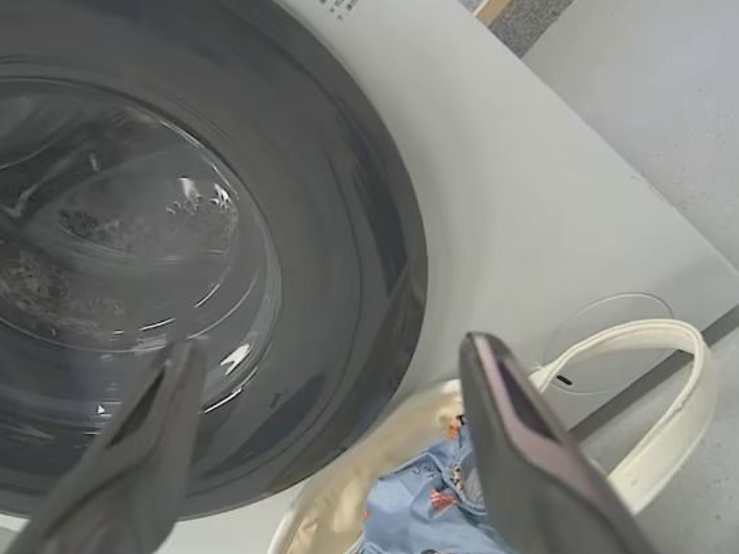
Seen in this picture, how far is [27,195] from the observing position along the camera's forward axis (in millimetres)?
439

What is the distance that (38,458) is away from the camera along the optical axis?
0.521m

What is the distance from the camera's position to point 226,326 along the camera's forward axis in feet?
1.710

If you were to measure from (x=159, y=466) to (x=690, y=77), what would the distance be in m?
0.837

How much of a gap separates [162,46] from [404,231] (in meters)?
0.175

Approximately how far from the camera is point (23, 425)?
0.518 m

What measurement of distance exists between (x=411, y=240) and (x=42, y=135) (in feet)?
0.808

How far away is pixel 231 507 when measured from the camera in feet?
1.831

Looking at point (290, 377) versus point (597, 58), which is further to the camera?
point (597, 58)

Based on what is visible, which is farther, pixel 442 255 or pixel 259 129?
pixel 442 255

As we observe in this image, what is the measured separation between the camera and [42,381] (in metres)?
0.525

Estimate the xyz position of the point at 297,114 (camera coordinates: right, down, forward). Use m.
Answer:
(-0.041, -0.091, 0.360)

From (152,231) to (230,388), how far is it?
138 millimetres

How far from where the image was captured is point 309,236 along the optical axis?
0.421 m

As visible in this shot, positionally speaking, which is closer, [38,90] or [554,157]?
[38,90]

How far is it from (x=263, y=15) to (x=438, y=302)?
254 millimetres

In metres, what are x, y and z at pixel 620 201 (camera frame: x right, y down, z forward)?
(0.176, -0.054, 0.468)

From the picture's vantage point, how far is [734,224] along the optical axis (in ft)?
2.031

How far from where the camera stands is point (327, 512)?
23.12 inches

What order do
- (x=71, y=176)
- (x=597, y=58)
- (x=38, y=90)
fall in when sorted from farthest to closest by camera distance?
1. (x=597, y=58)
2. (x=71, y=176)
3. (x=38, y=90)

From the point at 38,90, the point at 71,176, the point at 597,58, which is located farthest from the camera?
the point at 597,58

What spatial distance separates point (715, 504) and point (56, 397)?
0.530 metres

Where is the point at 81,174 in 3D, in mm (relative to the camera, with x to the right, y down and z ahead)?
(-200, -71, 435)
